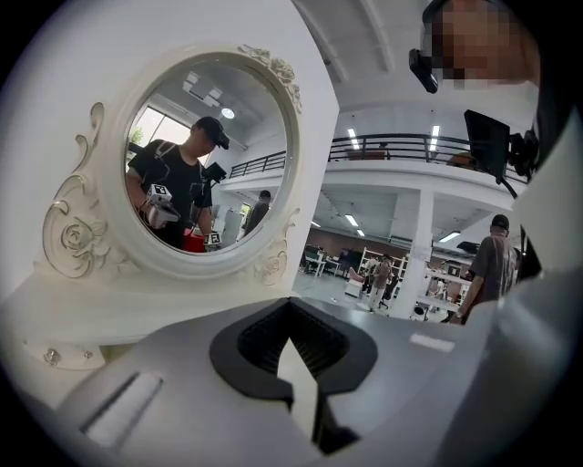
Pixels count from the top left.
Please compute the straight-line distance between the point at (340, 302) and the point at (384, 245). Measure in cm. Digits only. 290.0
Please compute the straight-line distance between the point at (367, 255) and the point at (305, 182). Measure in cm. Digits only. 536.1
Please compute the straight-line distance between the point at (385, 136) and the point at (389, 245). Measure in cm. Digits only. 380.8
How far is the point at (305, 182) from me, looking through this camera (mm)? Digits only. 547
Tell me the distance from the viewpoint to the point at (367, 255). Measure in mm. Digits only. 4851
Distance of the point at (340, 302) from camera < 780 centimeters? yes
